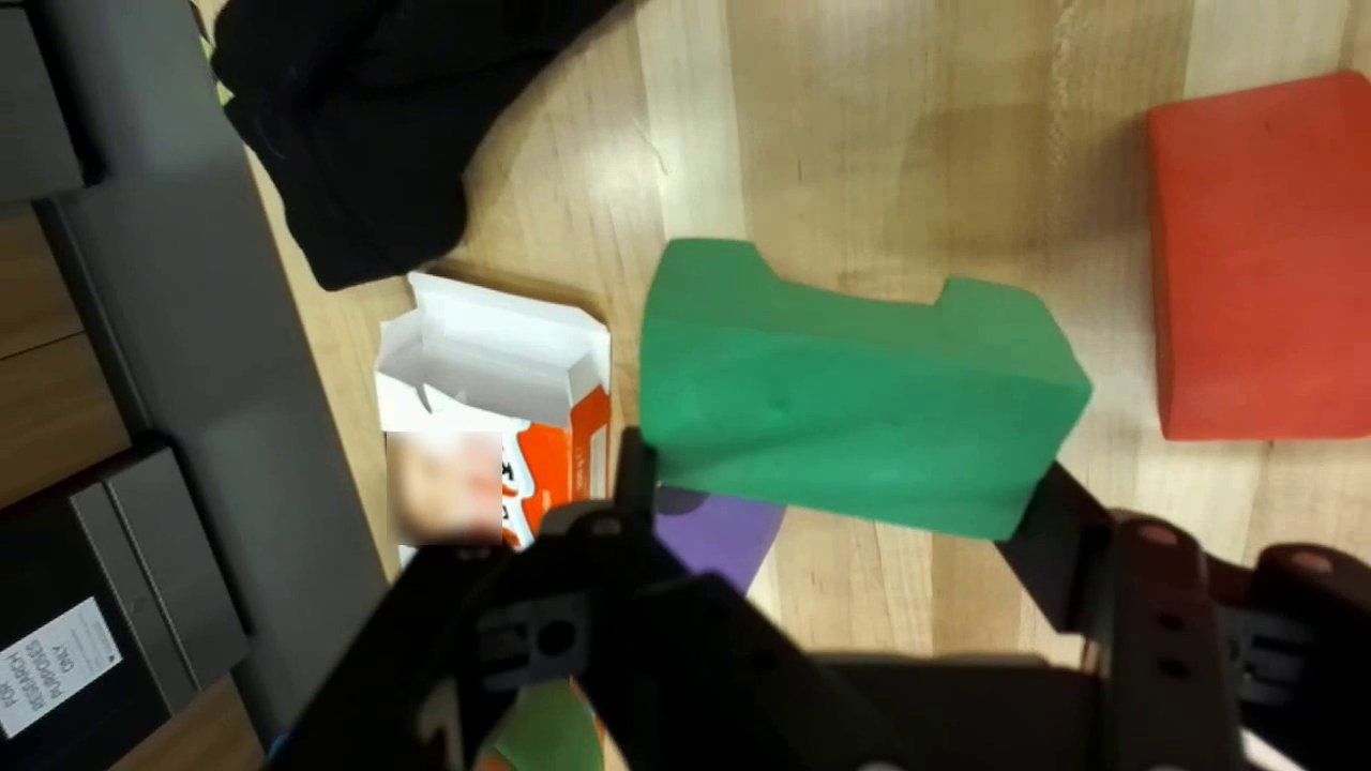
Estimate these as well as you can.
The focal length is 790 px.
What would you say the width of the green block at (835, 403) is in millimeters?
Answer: The breadth of the green block at (835, 403) is about 40 millimeters.
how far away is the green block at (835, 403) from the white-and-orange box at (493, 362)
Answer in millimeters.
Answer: The straight-line distance between the white-and-orange box at (493, 362) and the green block at (835, 403) is 173 millimeters.
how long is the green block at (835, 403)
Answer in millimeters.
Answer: Measured along its longest side, the green block at (835, 403) is about 74 millimeters.
